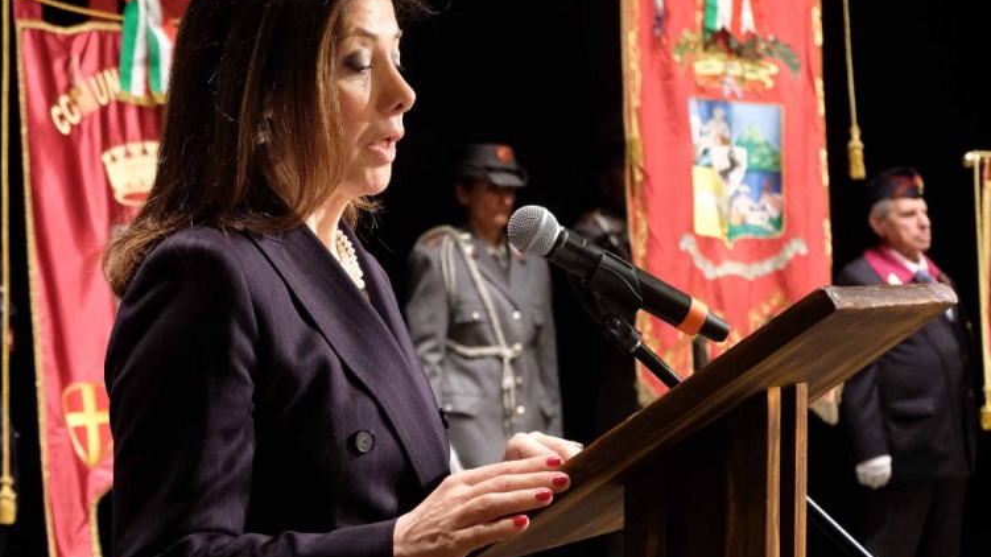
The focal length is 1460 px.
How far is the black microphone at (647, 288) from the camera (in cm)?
153.8
